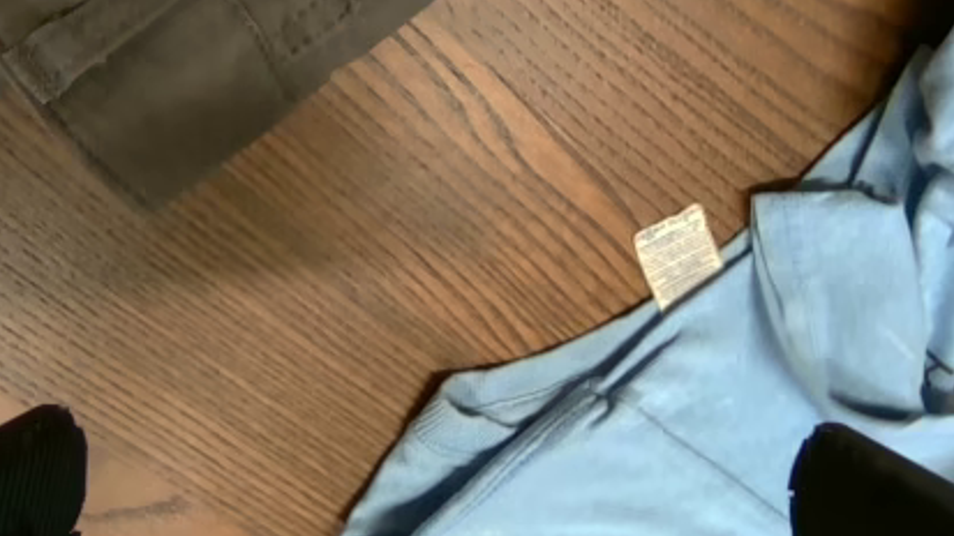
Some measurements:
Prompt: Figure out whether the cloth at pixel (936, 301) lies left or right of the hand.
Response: right

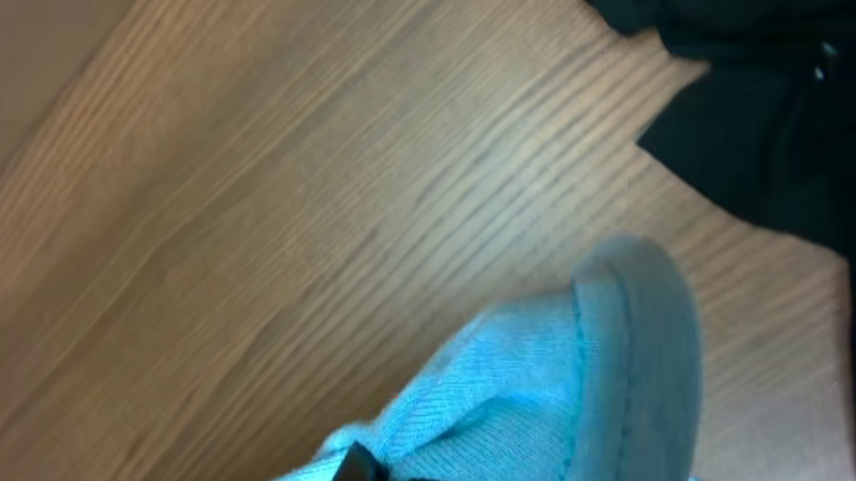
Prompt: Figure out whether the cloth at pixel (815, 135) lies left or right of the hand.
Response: right

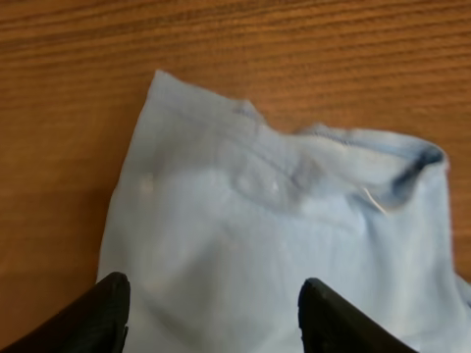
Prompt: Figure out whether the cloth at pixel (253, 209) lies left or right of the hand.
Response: right

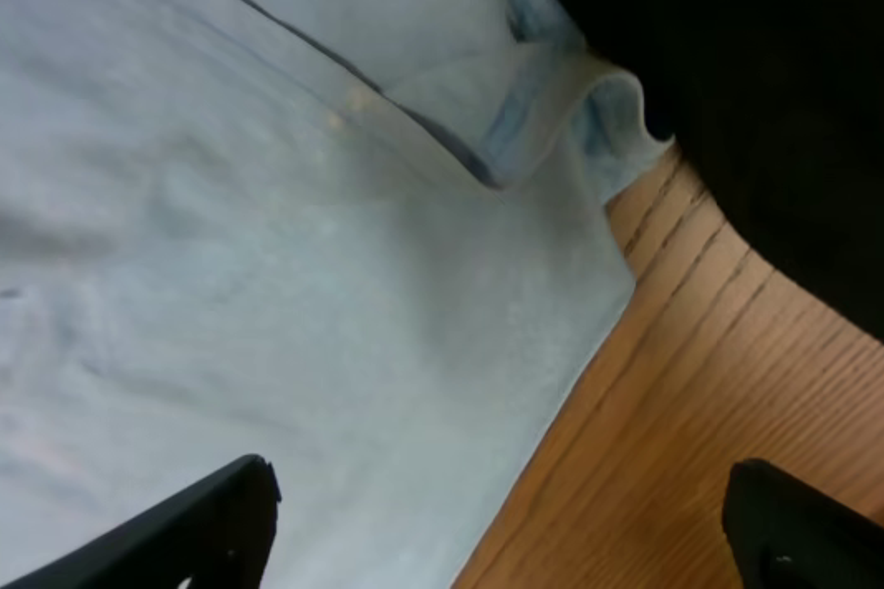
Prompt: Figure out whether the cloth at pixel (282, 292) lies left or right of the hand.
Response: left

